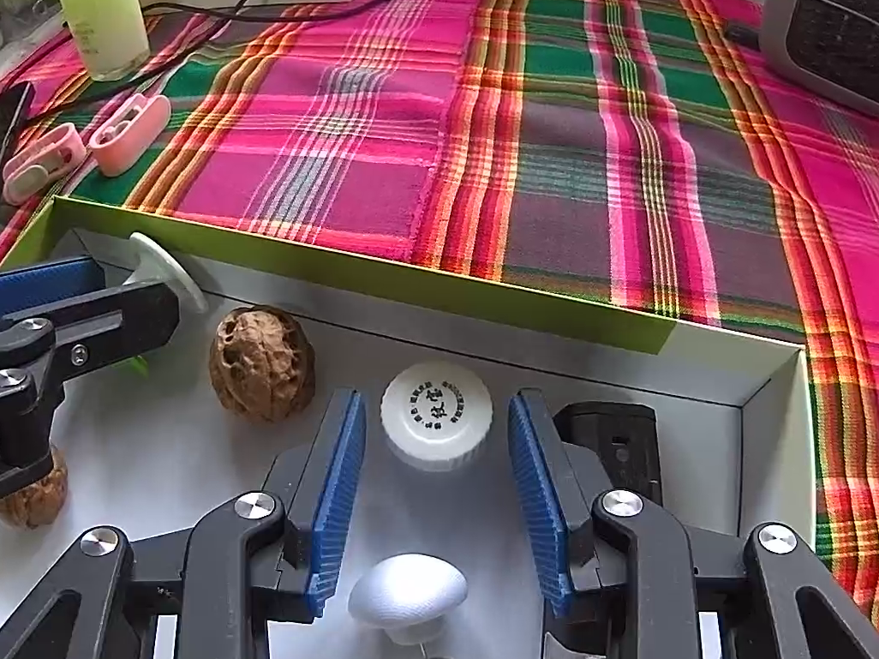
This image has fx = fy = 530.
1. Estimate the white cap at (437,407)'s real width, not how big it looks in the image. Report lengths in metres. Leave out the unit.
0.026
